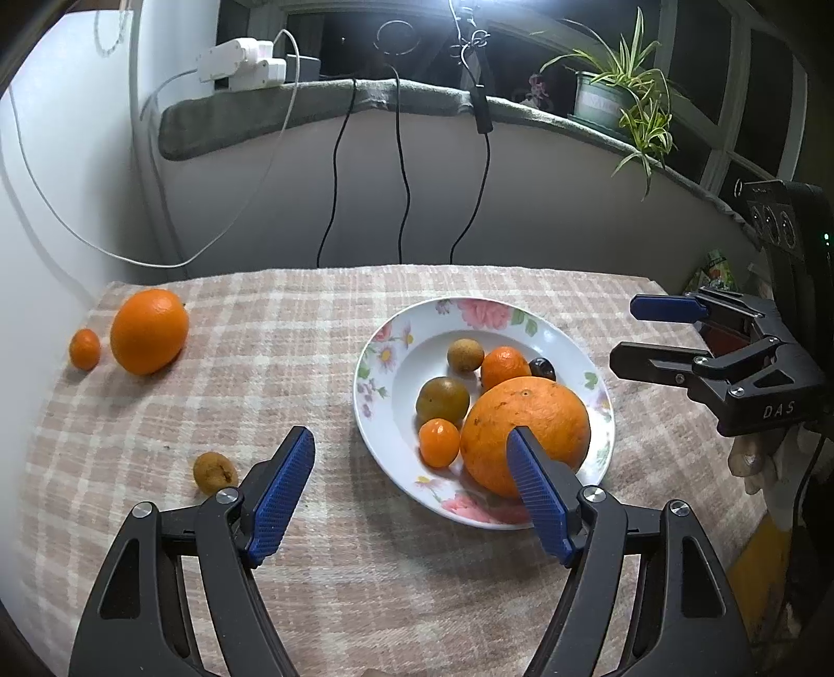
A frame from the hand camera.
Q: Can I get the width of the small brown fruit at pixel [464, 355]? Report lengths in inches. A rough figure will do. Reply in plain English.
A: The real-world width of the small brown fruit at pixel [464, 355] is close to 1 inch.
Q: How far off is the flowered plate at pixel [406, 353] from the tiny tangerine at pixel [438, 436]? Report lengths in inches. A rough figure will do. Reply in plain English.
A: Measured in 3D, the distance from the tiny tangerine at pixel [438, 436] to the flowered plate at pixel [406, 353] is 3 inches.
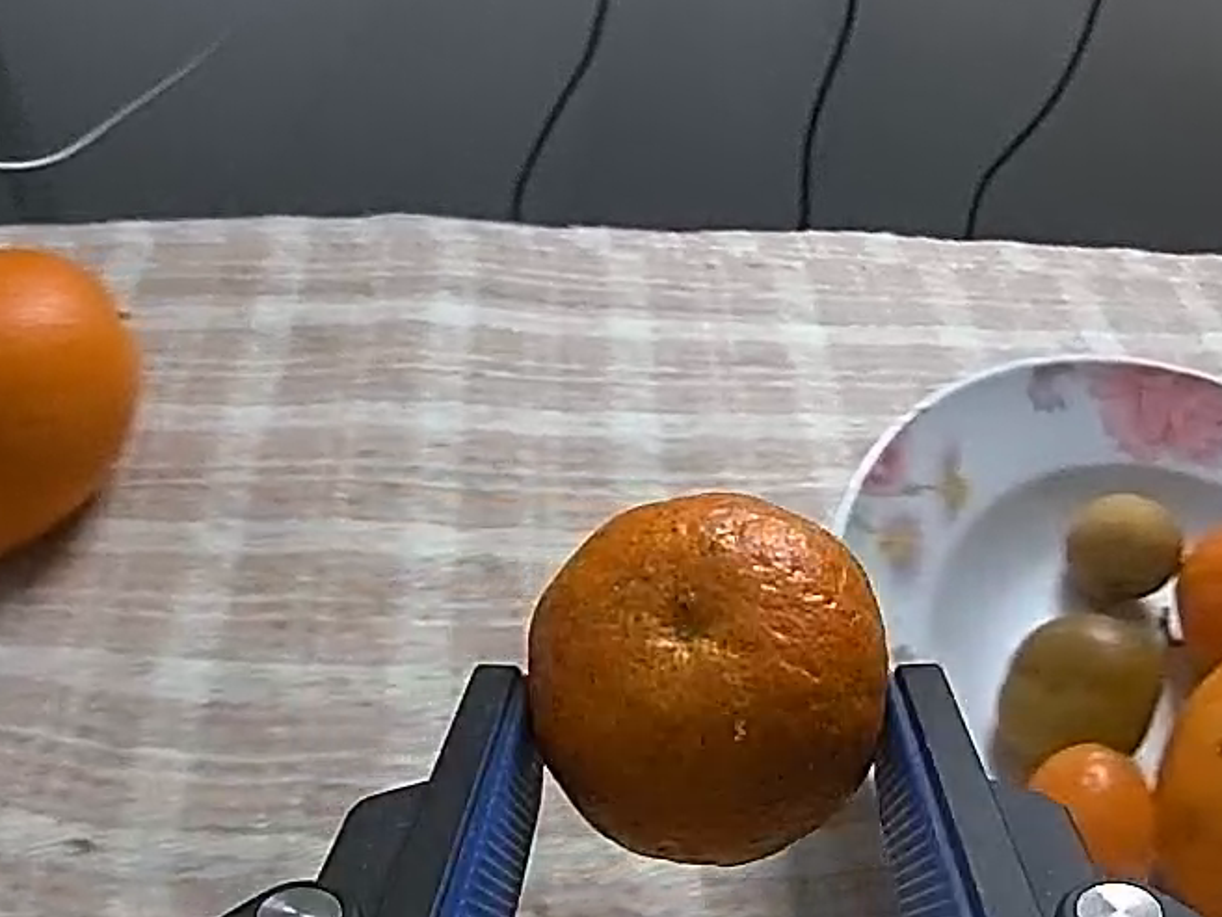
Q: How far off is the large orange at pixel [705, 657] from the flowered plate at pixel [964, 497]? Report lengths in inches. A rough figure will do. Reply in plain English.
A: Measured in 3D, the distance from the flowered plate at pixel [964, 497] to the large orange at pixel [705, 657] is 6 inches.
